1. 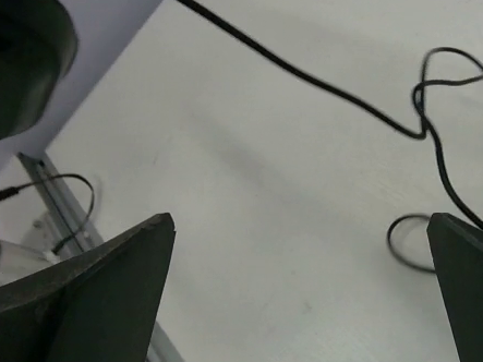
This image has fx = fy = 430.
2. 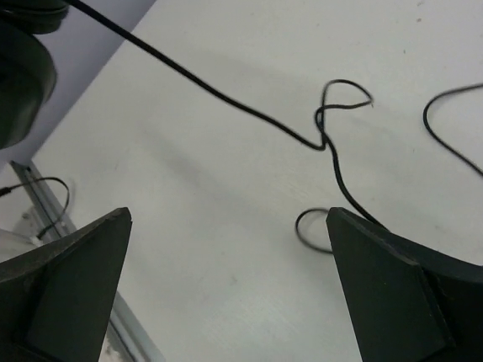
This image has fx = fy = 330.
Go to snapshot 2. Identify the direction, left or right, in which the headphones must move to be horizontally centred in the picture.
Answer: right
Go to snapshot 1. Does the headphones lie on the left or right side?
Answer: left
